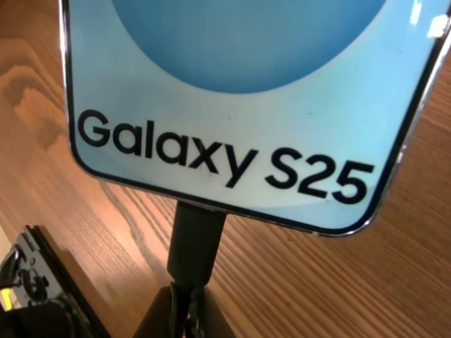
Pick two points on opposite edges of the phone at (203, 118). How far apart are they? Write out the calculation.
Physical span ~ 6.9 cm
Edges: (68, 118), (418, 118)
Span in pixels = 418 - 68 = 350 px
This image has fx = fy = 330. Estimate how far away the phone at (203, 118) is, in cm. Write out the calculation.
Depth = focal length * physical span / span in pixels = 330 * 6.9 / 350 = 6.5 cm
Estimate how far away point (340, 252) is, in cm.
26.2
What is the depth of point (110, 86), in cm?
6.9
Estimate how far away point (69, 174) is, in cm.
43.5
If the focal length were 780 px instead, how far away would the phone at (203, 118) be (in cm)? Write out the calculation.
Depth = focal length * physical span / span in pixels = 780 * 6.9 / 350 = 15.4 cm
